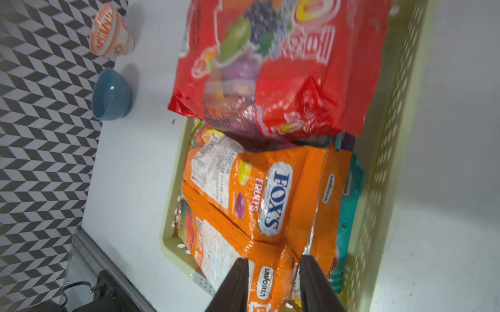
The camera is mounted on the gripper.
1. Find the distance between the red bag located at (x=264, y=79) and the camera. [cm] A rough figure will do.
11cm.
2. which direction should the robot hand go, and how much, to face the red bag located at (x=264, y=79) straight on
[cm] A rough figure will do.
Left: 0cm and up: 8cm.
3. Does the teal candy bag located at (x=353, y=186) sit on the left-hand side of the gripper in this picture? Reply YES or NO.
NO.
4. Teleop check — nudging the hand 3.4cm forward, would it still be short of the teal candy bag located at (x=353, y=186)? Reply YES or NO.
YES.
